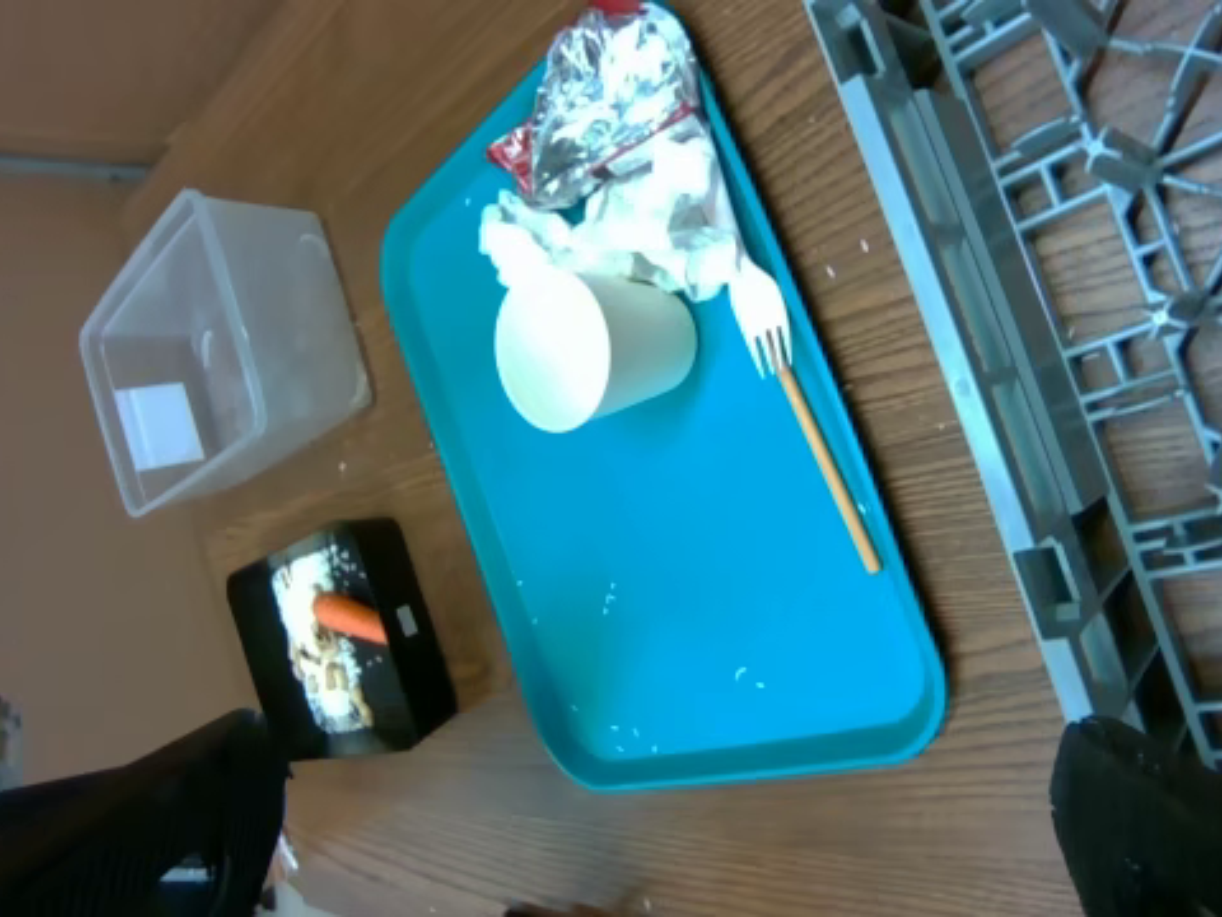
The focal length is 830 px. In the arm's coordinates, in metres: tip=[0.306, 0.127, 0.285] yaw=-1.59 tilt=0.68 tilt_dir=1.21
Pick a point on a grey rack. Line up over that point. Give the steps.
Grey rack: at (1045, 385)
Where the gripper would land: (1119, 422)
Gap right in the image ≈ -0.020 m
Gap up in the image ≈ 0.016 m
Image right, in the arm's axes = (cos(yaw), sin(yaw)) = (cos(-1.59), sin(-1.59)) = (-0.019, -1.000)
Image up, in the arm's axes = (-sin(yaw), cos(yaw)) = (1.000, -0.019)
Move = gap right * image right + gap up * image up = -0.020 * (-0.019, -1.000) + 0.016 * (1.000, -0.019) = (0.016, 0.020) m
Goal = tip + move = (0.306, 0.127) + (0.016, 0.020) = (0.322, 0.147) m
Distance to move = sqrt(0.016^2 + 0.020^2) = 0.026 m
Lined up before moving (within 0.02 m)? 0.026 >= 0.02, so no
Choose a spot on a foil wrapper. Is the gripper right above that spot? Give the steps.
Foil wrapper: at (619, 64)
Where the gripper would land: (1119, 422)
Gap right in the image ≈ -0.228 m
Gap up in the image ≈ 0.154 m
Image right, in the arm's axes = (cos(yaw), sin(yaw)) = (cos(-1.59), sin(-1.59)) = (-0.019, -1.000)
Image up, in the arm's axes = (-sin(yaw), cos(yaw)) = (1.000, -0.019)
Move = gap right * image right + gap up * image up = -0.228 * (-0.019, -1.000) + 0.154 * (1.000, -0.019) = (0.158, 0.225) m
Goal = tip + move = (0.306, 0.127) + (0.158, 0.225) = (0.464, 0.352) m
Distance to move = sqrt(0.158^2 + 0.225^2) = 0.275 m
Lined up (within 0.02 m)? 0.275 >= 0.02, so no
